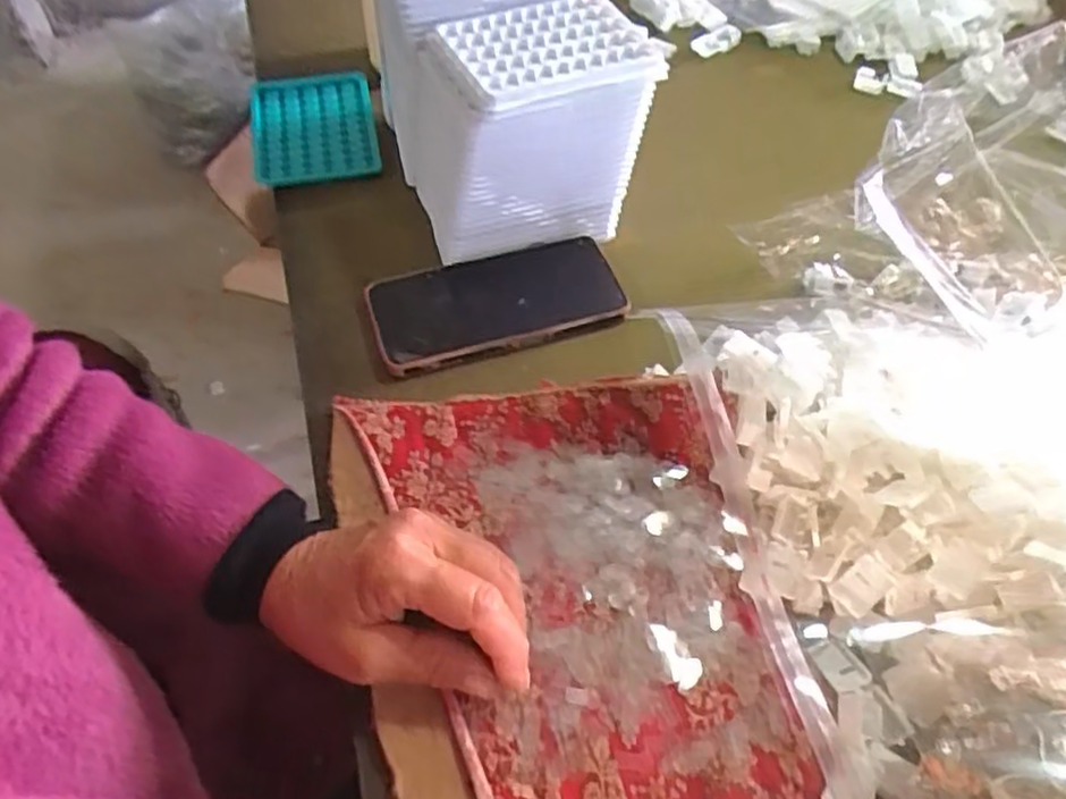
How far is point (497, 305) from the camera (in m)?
0.511
